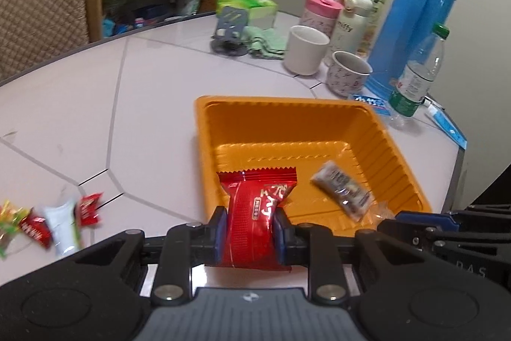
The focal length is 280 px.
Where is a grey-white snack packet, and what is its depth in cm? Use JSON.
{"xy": [343, 192], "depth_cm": 34.8}
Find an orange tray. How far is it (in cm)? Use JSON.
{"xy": [205, 147], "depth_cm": 30.0}
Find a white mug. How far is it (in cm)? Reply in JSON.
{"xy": [303, 49], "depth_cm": 52.4}
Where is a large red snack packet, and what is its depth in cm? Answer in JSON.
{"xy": [255, 218], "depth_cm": 14.6}
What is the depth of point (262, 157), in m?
0.395
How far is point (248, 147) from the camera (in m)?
0.402
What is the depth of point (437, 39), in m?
0.382
